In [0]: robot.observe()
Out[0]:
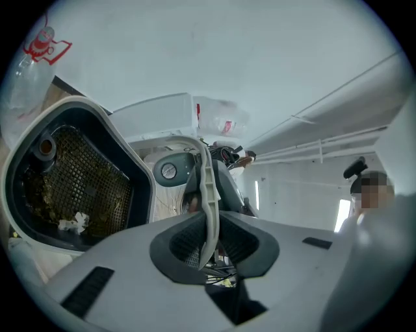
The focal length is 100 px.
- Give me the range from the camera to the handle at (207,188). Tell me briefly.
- Around 4.3 inches.
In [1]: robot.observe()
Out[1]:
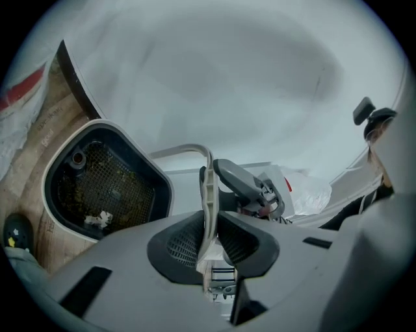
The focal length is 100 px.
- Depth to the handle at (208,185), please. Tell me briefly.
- Maybe 4.4 inches.
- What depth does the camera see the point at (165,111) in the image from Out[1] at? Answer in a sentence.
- I'd estimate 10.2 inches.
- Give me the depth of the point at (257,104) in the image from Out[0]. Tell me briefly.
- About 31.0 inches.
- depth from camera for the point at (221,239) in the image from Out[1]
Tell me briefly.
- Depth: 3.8 inches.
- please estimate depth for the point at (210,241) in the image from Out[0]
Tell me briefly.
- Roughly 3.6 inches from the viewpoint.
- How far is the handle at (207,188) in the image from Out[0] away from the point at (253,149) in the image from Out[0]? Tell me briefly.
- Somewhere around 132.6 inches.
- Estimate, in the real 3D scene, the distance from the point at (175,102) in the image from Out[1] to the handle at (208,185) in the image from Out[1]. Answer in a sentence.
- That's roughly 10.1 inches.
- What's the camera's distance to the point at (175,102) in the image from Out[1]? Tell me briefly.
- Around 9.4 inches.
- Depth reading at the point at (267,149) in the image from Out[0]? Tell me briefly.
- Maybe 93.2 inches.
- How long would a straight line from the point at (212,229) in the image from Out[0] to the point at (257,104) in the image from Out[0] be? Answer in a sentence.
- The distance is about 41.8 inches.
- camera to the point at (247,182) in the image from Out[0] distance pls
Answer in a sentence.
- I'd say 157.5 inches.
